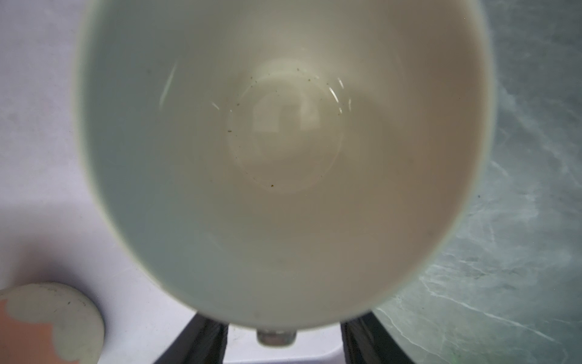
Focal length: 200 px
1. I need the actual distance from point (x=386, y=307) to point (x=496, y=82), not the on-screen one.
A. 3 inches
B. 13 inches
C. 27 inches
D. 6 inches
D
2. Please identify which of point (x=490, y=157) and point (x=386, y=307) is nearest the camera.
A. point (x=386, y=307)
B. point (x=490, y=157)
B
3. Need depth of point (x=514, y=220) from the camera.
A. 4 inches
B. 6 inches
B
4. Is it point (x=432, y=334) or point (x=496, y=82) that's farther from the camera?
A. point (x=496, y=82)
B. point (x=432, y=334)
B
